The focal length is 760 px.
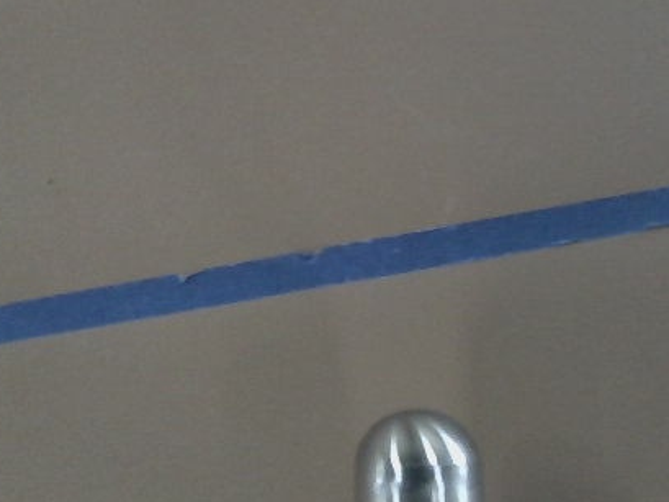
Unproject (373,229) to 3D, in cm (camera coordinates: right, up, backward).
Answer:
(1.0, 0.5, -19.6)

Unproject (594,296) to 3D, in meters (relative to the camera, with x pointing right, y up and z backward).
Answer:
(0.066, -0.012, -0.189)

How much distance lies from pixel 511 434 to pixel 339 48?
4.29 inches

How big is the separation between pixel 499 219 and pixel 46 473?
132 millimetres

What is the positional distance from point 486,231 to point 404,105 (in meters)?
0.039

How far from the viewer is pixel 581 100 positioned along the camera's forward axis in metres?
0.196

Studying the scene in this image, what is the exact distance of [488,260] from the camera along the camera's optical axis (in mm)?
192

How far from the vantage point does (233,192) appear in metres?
0.200

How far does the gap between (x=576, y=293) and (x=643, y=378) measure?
0.027 metres

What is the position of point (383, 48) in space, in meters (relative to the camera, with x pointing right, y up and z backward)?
(0.013, 0.053, -0.202)

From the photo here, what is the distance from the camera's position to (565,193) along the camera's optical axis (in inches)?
7.61

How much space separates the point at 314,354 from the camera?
193 mm

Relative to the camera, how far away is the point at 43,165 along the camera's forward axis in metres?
0.204

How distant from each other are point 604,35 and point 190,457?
152 mm

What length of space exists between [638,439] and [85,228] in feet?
0.493

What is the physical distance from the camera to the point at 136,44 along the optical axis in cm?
20.7

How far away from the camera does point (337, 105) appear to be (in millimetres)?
201

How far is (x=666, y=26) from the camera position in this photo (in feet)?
0.647
